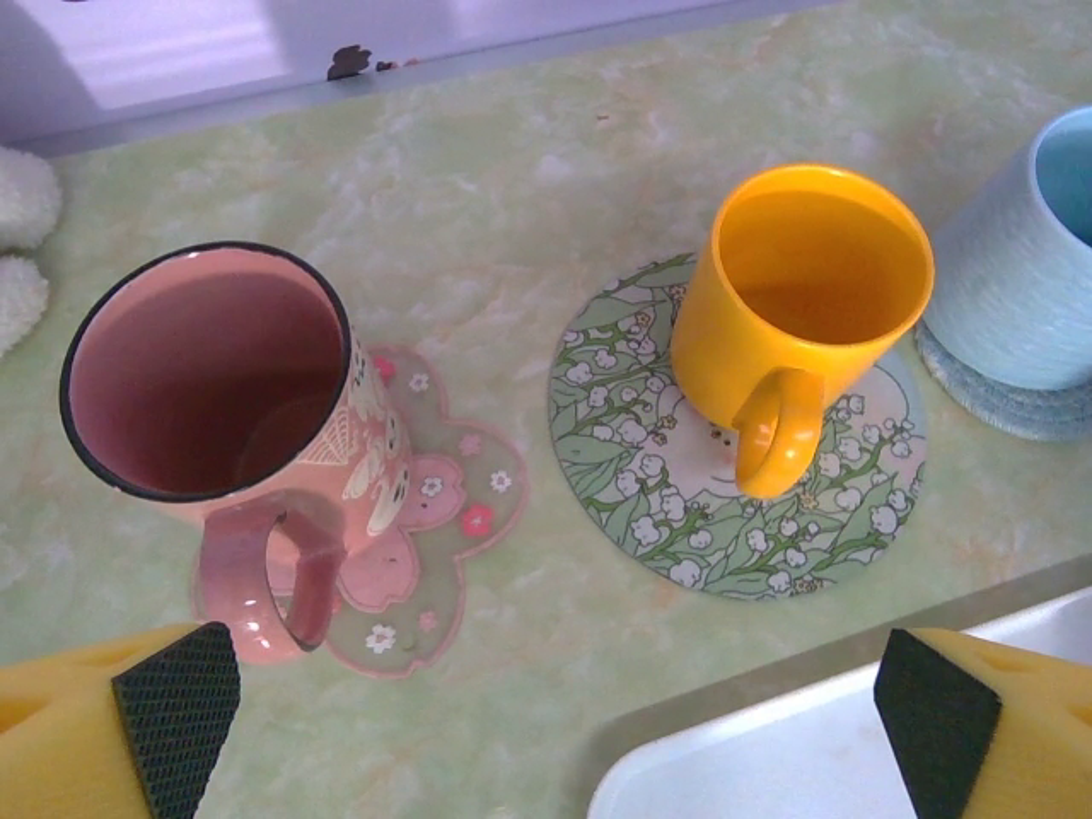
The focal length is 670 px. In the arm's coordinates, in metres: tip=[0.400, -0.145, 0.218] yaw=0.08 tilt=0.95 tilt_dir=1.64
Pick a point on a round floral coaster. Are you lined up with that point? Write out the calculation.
Round floral coaster: at (623, 427)
Going straight down, the gripper lands at: (550, 685)
Offset right in the picture ~ 0.033 m
Offset up in the picture ~ 0.115 m
Picture right, in the arm's axes = (cos(yaw), sin(yaw)) = (cos(0.08), sin(0.08)) = (0.997, 0.080)
Picture up, in the arm's axes = (-sin(yaw), cos(yaw)) = (-0.080, 0.997)
Move = offset right * picture right + offset up * picture up = 0.033 * (0.997, 0.080) + 0.115 * (-0.080, 0.997) = (0.024, 0.117) m
Goal = tip + move = (0.400, -0.145) + (0.024, 0.117) = (0.424, -0.028) m
Distance to move = sqrt(0.024**2 + 0.117**2) = 0.119 m
Lined up (within 0.02 m)? 0.119 >= 0.02, so no
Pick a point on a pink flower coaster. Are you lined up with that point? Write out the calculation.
Pink flower coaster: at (447, 512)
Going straight down, the gripper lands at: (550, 685)
Offset right in the picture ~ -0.047 m
Offset up in the picture ~ 0.072 m
Picture right, in the arm's axes = (cos(yaw), sin(yaw)) = (cos(0.08), sin(0.08)) = (0.997, 0.080)
Picture up, in the arm's axes = (-sin(yaw), cos(yaw)) = (-0.080, 0.997)
Move = offset right * picture right + offset up * picture up = -0.047 * (0.997, 0.080) + 0.072 * (-0.080, 0.997) = (-0.053, 0.068) m
Goal = tip + move = (0.400, -0.145) + (-0.053, 0.068) = (0.347, -0.077) m
Distance to move = sqrt((-0.053)**2 + 0.068**2) = 0.086 m
Lined up (within 0.02 m)? 0.086 >= 0.02, so no
